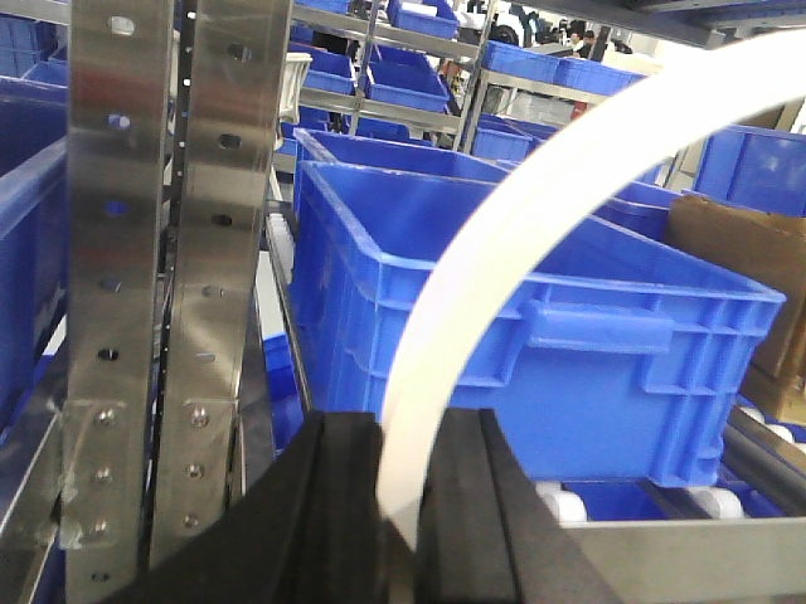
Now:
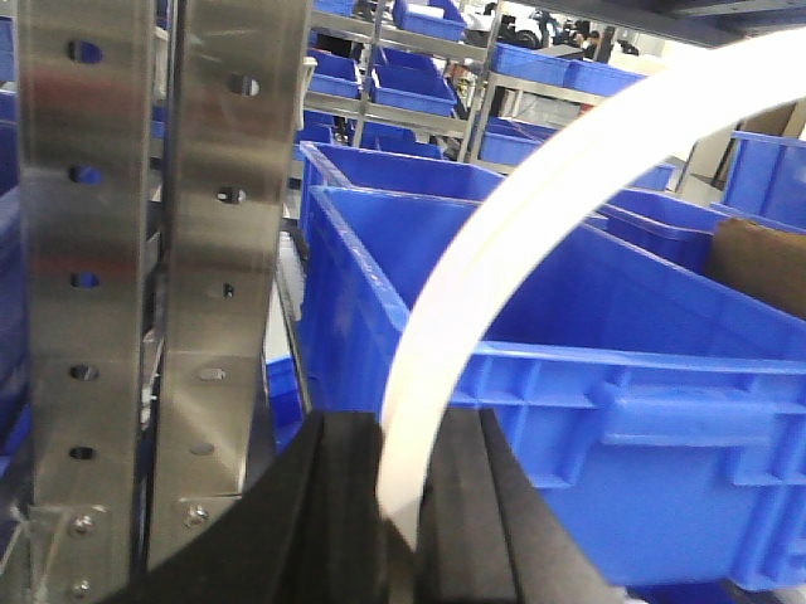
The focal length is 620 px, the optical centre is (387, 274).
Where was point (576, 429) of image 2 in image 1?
[510, 338]
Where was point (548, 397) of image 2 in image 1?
hidden
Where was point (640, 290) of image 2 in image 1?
[591, 250]
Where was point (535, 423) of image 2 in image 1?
hidden
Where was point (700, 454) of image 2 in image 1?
[616, 365]
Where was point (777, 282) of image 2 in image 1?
[720, 249]
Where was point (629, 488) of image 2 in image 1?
[556, 391]
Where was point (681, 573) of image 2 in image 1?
[606, 469]
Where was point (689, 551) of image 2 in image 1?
[611, 450]
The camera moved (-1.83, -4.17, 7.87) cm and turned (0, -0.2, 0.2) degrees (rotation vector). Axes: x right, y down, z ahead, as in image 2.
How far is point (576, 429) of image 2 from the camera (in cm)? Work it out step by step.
Match in image 1: (510, 338)
Lens distortion: small
With the camera's turn undone = (510, 338) rotated by (0, 0.2, -0.2) degrees = (512, 338)
Shift in y = 338 - 429 = -91 px
Pixels from centre = 338 - 274 = 64 px
Depth = (focal length * move down - pixels from centre * move ahead) / shift = (620 * (-4.17) - 64 * 7.87) / (-91) = (-2585.4 - 503.68) / (-91) = -3089.08 / (-91) = 33.9 cm
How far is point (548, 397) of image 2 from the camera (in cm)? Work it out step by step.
Match in image 1: hidden, so can't triangulate
Depth by eye: about 32.8 cm
